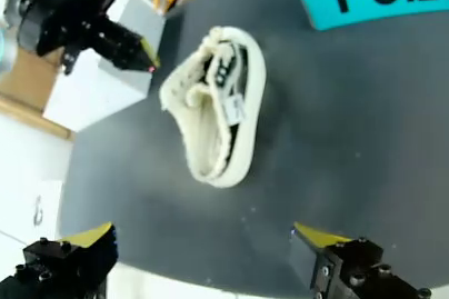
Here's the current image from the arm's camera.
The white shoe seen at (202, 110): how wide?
~5.4 inches

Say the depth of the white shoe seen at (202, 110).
~13.1 inches

